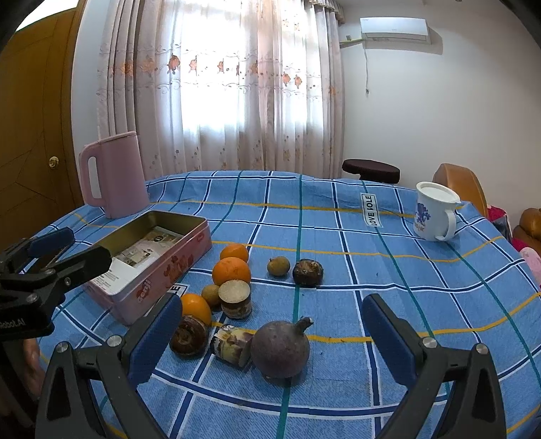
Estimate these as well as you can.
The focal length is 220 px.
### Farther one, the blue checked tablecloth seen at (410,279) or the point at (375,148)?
The point at (375,148) is further away.

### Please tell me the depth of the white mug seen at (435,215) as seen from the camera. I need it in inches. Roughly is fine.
13 inches or so.

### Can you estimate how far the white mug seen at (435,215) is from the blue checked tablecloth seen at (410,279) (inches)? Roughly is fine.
Roughly 6 inches.

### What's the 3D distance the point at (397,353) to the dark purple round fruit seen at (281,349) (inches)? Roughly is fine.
I get 4 inches.

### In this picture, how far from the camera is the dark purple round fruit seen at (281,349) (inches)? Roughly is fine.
The dark purple round fruit seen at (281,349) sits about 5 inches away.

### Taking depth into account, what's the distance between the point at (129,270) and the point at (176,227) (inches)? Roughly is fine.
Around 5 inches.

